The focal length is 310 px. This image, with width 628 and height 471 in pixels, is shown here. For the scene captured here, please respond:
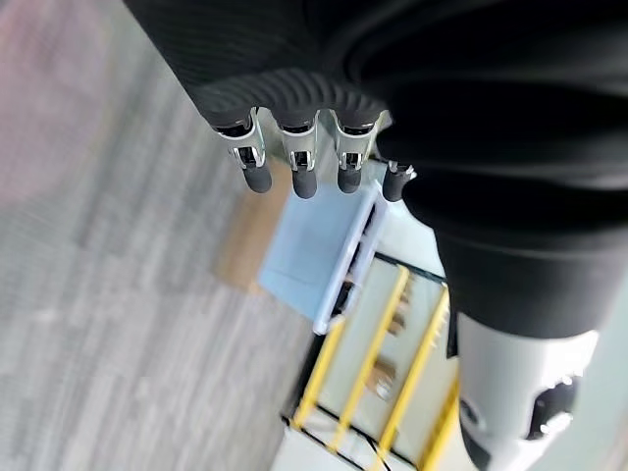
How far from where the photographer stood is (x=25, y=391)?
57.6cm

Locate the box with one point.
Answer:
[306, 259]

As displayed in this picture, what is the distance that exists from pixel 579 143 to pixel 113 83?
0.657 m

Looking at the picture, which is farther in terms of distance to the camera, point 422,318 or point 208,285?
point 422,318

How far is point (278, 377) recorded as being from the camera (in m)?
1.810

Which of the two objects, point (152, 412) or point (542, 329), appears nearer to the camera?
point (542, 329)

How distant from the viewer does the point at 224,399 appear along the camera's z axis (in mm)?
1312

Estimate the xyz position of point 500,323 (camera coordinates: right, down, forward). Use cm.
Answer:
(5.3, 2.1, 9.1)

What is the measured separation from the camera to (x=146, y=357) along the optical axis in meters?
0.828

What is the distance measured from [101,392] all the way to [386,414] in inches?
75.29

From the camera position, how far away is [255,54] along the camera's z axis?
0.106 m

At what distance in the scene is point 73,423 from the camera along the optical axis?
27.34 inches

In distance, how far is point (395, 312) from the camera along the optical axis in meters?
2.107

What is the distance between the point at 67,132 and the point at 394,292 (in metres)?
1.895

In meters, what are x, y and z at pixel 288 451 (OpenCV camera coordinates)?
(-0.247, 1.538, 2.384)

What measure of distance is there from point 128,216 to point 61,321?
9.33 inches

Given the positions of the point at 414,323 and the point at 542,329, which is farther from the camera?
the point at 414,323

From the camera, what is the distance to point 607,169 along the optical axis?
0.206 feet
